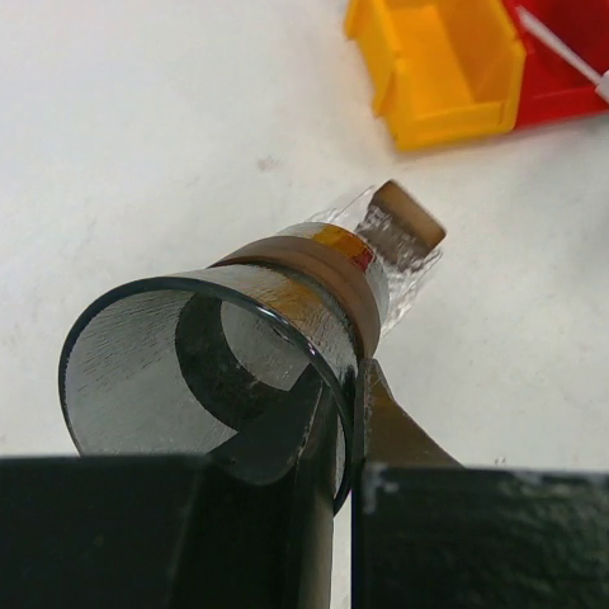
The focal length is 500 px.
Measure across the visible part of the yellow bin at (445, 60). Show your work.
True size: about 13.5 cm
Edge pixels: (371, 74), (522, 74)
Apparent size = 522 - 371 = 151 px
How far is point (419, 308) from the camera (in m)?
0.434
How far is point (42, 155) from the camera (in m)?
0.399
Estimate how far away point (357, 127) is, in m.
0.466
